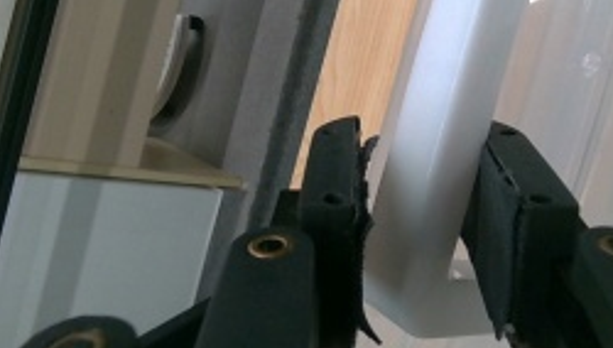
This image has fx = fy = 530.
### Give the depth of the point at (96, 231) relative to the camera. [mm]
About 1353 millimetres

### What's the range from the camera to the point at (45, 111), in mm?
About 1236 millimetres

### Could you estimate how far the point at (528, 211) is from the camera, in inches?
About 2.8 inches

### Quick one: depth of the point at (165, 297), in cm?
About 152.7 centimetres

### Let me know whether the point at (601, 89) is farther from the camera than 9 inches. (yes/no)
Yes

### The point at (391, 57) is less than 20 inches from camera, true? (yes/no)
Yes

